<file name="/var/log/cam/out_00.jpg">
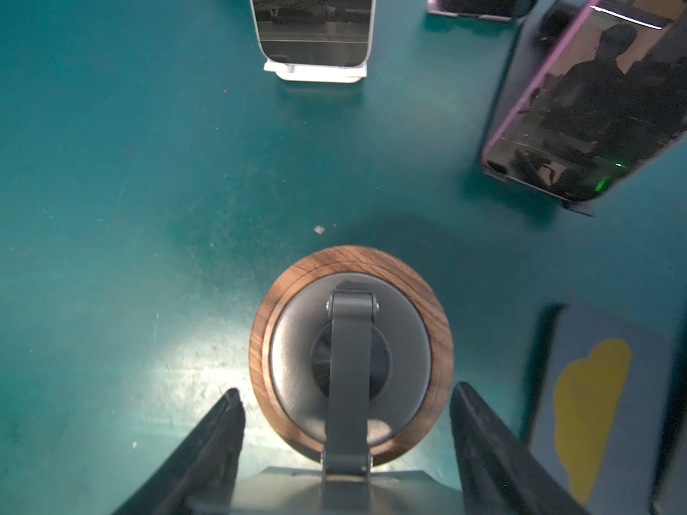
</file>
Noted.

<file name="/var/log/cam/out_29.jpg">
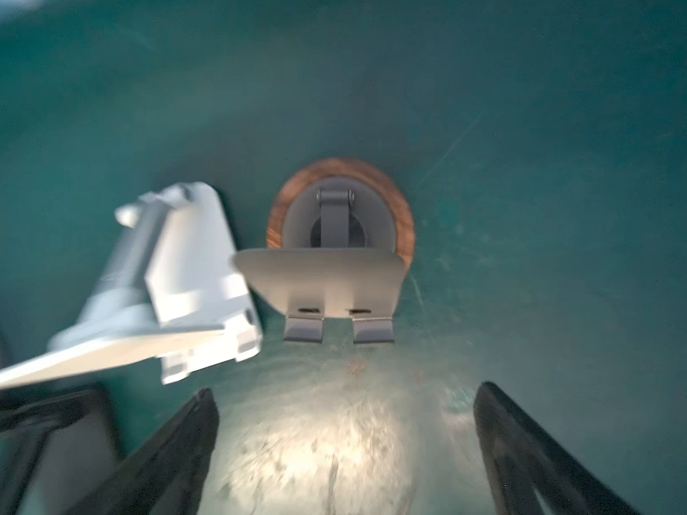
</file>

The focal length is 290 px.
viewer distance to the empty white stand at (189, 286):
0.190 metres
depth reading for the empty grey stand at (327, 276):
0.116 metres
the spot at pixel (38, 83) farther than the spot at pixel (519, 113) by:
0.029 metres
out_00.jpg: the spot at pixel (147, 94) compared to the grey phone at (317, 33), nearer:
The grey phone at (317, 33)
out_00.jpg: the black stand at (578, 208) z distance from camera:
0.187 metres
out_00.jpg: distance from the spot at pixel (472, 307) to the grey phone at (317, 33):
0.192 metres
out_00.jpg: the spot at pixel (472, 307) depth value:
0.193 metres
